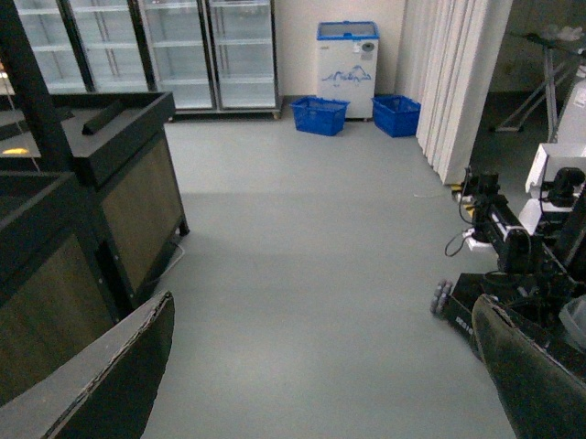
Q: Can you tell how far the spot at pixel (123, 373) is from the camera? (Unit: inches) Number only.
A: 2.9
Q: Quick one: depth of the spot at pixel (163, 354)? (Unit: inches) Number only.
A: 3.6
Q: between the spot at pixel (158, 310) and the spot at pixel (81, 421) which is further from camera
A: spot at pixel (158, 310)
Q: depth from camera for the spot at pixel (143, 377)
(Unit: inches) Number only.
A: 3.2
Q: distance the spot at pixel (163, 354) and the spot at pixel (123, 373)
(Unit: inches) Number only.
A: 0.7
